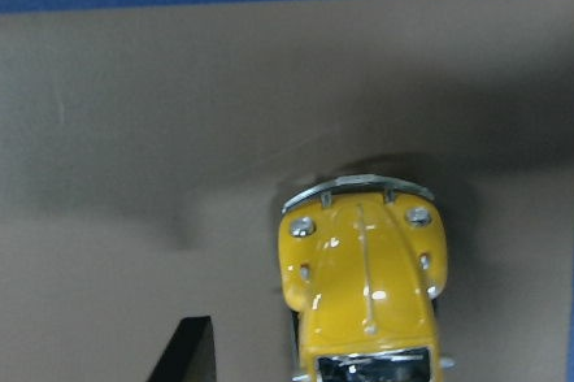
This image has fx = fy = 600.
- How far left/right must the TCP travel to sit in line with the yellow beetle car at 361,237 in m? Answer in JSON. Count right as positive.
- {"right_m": -0.008}
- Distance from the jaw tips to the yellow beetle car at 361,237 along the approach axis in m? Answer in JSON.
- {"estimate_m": 0.010}
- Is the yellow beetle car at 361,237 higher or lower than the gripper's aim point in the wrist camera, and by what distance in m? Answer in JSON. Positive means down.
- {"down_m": -0.023}
